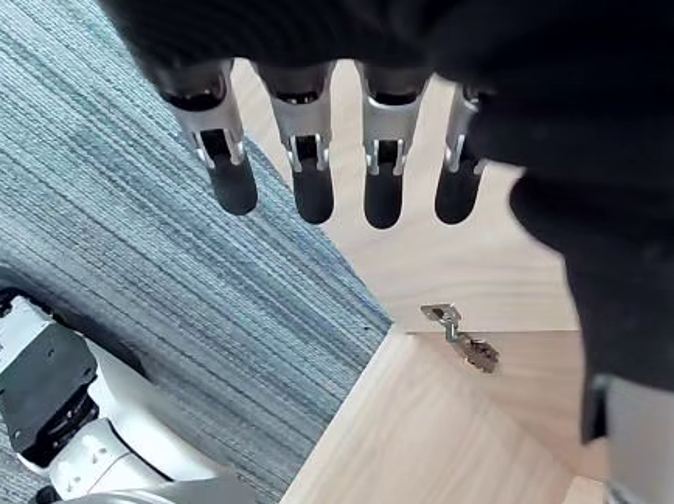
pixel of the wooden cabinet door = (463, 267)
